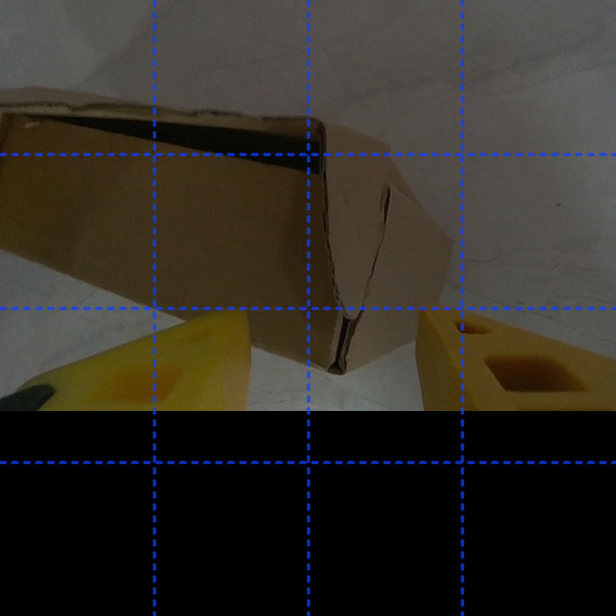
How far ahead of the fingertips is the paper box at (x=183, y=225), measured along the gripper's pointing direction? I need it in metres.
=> 0.052
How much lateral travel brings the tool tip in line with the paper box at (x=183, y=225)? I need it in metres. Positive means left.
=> 0.044
